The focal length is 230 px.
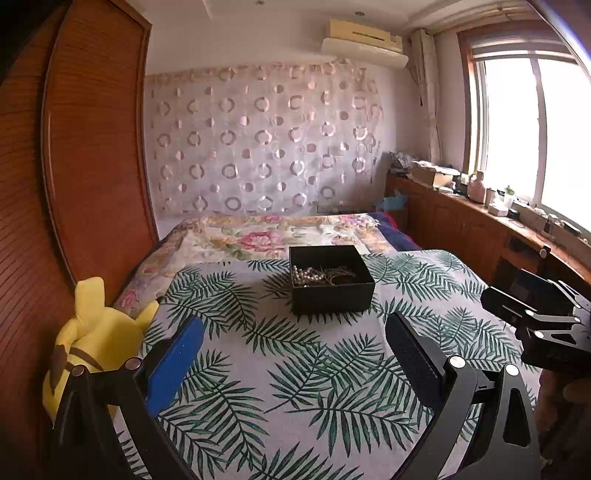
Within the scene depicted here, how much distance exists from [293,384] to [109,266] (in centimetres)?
94.3

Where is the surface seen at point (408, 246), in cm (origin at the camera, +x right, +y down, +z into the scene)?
(64.1, -3.0, 118.2)

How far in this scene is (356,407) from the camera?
0.683 feet

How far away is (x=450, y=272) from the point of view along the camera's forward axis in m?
0.436

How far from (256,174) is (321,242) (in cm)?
116.6

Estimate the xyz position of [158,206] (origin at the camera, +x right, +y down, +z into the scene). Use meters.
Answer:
(-1.401, -0.458, 1.990)

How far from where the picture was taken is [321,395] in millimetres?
226

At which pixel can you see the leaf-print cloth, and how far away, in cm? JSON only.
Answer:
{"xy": [296, 388], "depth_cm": 23.5}

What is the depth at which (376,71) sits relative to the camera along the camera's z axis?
166.7 cm

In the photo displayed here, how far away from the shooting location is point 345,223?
1473 mm

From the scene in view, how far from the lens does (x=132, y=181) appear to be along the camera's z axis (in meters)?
0.937

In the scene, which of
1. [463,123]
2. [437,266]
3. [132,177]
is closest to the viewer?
[437,266]

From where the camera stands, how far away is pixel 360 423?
189 millimetres

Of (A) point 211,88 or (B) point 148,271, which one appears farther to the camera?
(A) point 211,88

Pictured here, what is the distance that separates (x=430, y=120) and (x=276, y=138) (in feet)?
4.993

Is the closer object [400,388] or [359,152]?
[400,388]

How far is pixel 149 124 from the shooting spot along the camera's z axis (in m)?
1.610

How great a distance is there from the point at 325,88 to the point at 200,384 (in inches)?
90.59
